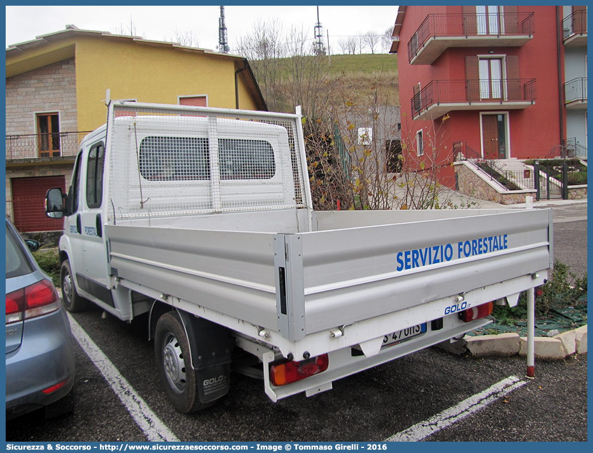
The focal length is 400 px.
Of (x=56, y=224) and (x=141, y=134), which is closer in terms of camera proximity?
(x=141, y=134)

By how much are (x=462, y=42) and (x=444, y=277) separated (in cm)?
2486

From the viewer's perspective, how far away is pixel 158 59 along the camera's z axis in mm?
17500

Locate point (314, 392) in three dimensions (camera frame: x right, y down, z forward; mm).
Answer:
(105, 973, 2334)

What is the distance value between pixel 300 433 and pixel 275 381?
2.60 ft

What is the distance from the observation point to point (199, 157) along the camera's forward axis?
4273 mm

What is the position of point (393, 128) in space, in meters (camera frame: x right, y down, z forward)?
(1.74, -1.76, 7.11)

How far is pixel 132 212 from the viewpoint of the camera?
13.2 feet

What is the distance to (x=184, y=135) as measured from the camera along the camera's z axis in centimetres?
421

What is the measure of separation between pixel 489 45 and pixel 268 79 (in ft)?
50.7

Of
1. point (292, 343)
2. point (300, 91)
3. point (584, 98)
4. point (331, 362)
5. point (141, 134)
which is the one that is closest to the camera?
point (292, 343)

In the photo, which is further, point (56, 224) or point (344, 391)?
point (56, 224)

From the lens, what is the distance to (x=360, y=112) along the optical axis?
716 cm

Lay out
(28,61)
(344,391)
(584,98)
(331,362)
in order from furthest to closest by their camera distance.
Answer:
(584,98), (28,61), (344,391), (331,362)

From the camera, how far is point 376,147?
6.94 meters

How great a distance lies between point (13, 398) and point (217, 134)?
294cm

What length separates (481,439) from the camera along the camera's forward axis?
271 cm

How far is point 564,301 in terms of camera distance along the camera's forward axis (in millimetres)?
4898

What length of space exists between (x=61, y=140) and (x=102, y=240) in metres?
18.3

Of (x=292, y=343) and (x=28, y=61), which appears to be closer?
(x=292, y=343)

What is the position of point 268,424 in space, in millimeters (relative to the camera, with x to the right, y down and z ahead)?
(-203, 1433, 2879)

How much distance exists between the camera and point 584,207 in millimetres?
16938

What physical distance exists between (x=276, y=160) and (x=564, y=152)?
25.1m
